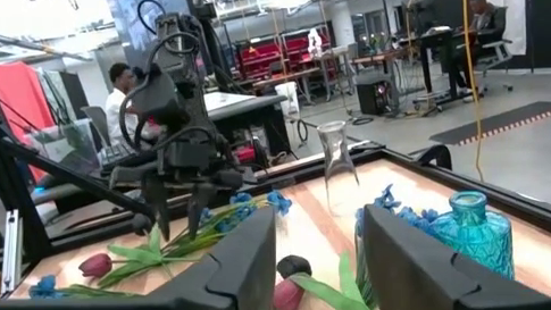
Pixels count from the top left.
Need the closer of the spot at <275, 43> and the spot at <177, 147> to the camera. the spot at <177, 147>
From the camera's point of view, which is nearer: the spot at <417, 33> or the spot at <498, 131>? the spot at <498, 131>
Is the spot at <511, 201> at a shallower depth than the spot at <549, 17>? yes
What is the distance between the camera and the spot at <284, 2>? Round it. 5.5 meters
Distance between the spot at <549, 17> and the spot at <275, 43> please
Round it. 4.0 meters
